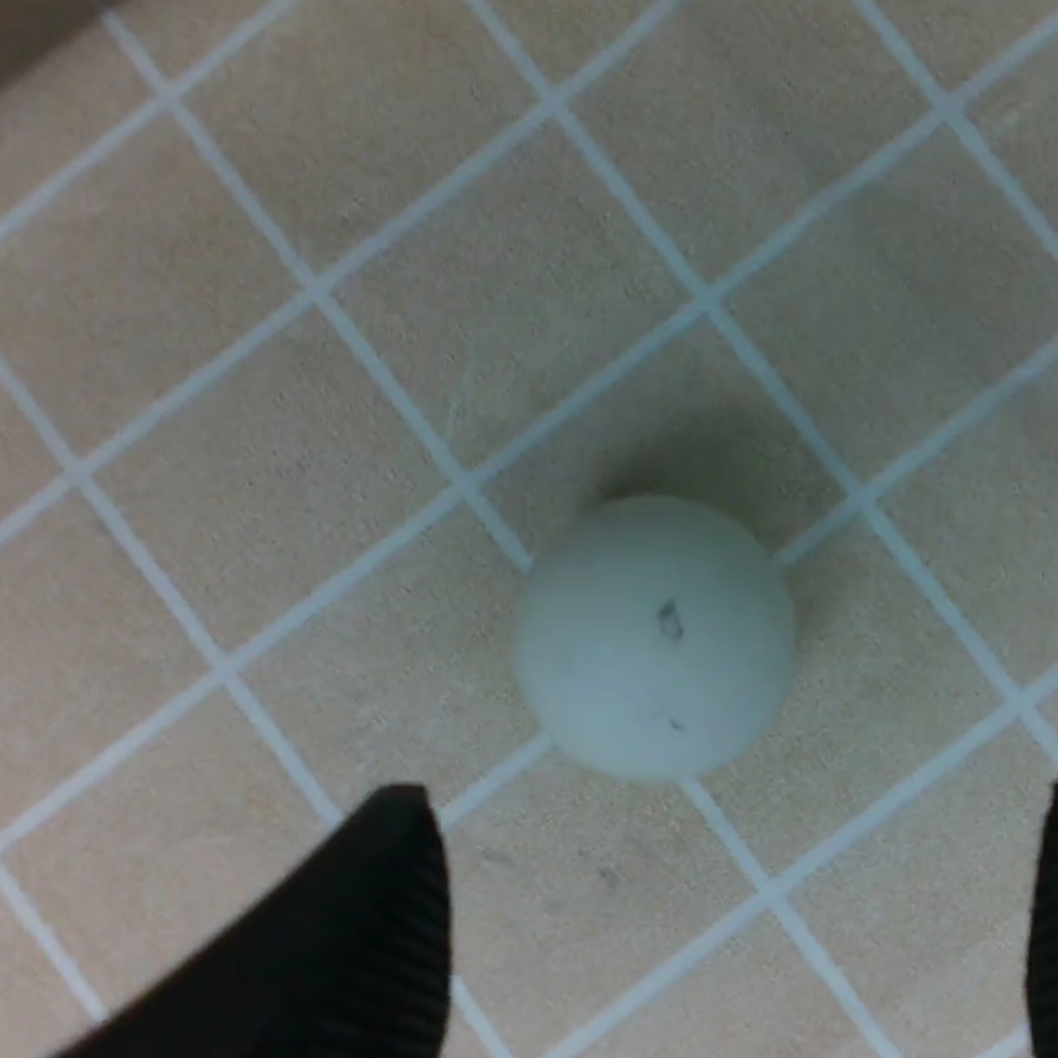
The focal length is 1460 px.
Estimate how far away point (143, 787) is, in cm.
22.6
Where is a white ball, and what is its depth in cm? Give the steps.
Position in the image: (654, 627)
Opposite edges: (543, 723), (768, 556)
Size in the image = sqrt((768 - 543)^2 + (723 - 556)^2) = 280 px
Real size ≈ 3.7 cm
Depth = focal length * real size / size in the image = 1460 * 3.7 / 280 = 19.3 cm
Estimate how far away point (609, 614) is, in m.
0.185
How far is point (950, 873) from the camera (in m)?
0.217
